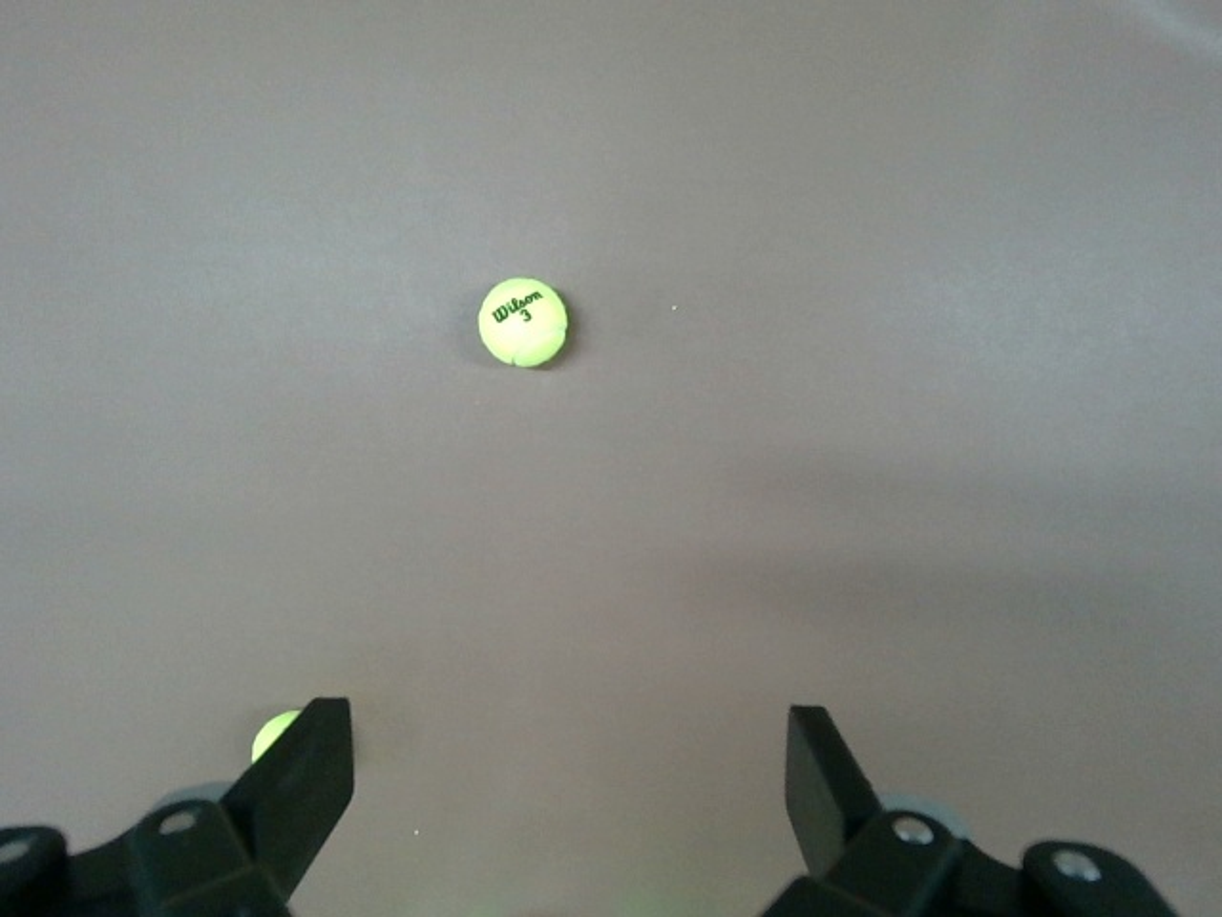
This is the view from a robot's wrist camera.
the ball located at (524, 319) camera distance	21.8 inches
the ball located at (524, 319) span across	2.6 inches
